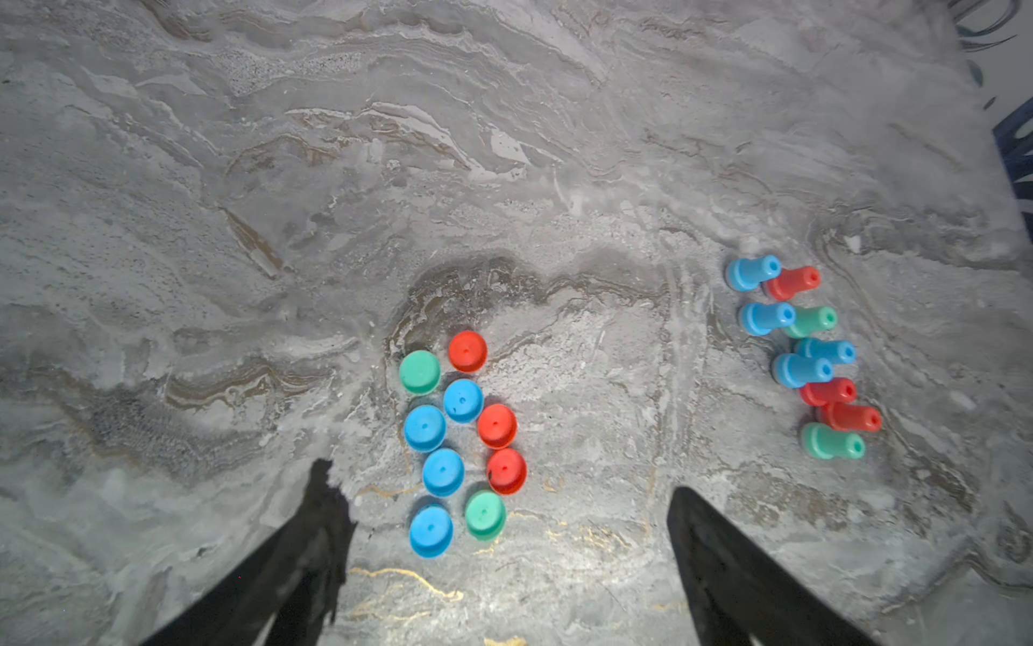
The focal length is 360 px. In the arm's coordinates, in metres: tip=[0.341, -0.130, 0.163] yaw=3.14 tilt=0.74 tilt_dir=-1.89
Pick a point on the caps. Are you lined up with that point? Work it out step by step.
Caps: at (444, 472)
Spot straight below the gripper: (447, 441)
Gap right in the picture: about -0.002 m
Gap up in the picture: about -0.016 m
Picture right, in the arm's axes = (cos(yaw), sin(yaw)) = (cos(3.14), sin(3.14)) = (-1.000, 0.002)
Picture up, in the arm's axes = (-sin(yaw), cos(yaw)) = (-0.002, -1.000)
Move = gap right * picture right + gap up * picture up = -0.002 * (-1.000, 0.002) + (-0.016) * (-0.002, -1.000) = (0.002, 0.016) m
New position = tip + move = (0.341, -0.130) + (0.002, 0.016) = (0.343, -0.114) m
Length of the move = sqrt(0.002^2 + 0.016^2) = 0.016 m
Lined up (within 0.02 m)? 0.016 < 0.02, so yes
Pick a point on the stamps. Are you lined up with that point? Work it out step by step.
Stamps: at (801, 367)
Spot straight below the gripper: (447, 441)
Gap right in the picture: about 0.271 m
Gap up in the picture: about 0.044 m
Picture right, in the arm's axes = (cos(yaw), sin(yaw)) = (cos(3.14), sin(3.14)) = (-1.000, 0.002)
Picture up, in the arm's axes = (-sin(yaw), cos(yaw)) = (-0.002, -1.000)
Move = gap right * picture right + gap up * picture up = 0.271 * (-1.000, 0.002) + 0.044 * (-0.002, -1.000) = (-0.271, -0.043) m
New position = tip + move = (0.341, -0.130) + (-0.271, -0.043) = (0.070, -0.173) m
Length of the move = sqrt((-0.271)^2 + (-0.043)^2) = 0.274 m
Lined up (within 0.02 m)? 0.274 >= 0.02, so no
